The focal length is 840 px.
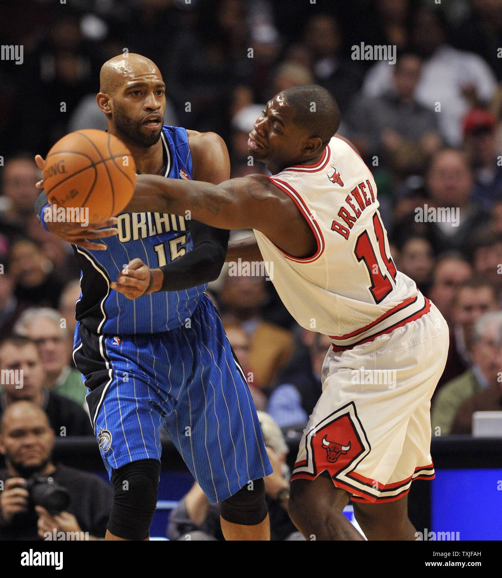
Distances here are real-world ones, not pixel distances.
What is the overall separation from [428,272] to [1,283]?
330 centimetres

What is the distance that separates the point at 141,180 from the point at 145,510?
126 centimetres

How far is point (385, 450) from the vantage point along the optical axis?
11.1ft

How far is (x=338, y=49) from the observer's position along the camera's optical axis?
28.9 feet

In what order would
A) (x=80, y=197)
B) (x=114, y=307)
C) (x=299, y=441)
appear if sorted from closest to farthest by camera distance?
(x=80, y=197), (x=114, y=307), (x=299, y=441)

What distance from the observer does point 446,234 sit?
7.08 meters

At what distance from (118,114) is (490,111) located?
20.0 feet

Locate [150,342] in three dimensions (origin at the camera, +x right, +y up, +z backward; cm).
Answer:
(-42, -23, -352)

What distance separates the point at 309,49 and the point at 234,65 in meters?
0.84

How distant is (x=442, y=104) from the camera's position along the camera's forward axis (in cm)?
863

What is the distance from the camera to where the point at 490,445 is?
453cm

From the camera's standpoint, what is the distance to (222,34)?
8.72 m

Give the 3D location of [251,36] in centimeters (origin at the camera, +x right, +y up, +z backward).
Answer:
(1, 266, -884)

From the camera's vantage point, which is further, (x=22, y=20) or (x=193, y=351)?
(x=22, y=20)

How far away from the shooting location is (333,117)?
3365mm

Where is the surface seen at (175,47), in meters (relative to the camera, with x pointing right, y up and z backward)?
(-0.75, 2.42, -8.40)

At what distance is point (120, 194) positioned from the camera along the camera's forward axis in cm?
295

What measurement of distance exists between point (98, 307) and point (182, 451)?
28.2 inches

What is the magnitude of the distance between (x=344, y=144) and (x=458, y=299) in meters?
2.85

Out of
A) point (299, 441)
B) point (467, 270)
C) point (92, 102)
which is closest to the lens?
point (299, 441)

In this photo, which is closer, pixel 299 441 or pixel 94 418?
pixel 94 418

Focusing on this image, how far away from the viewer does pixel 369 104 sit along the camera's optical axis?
825 cm
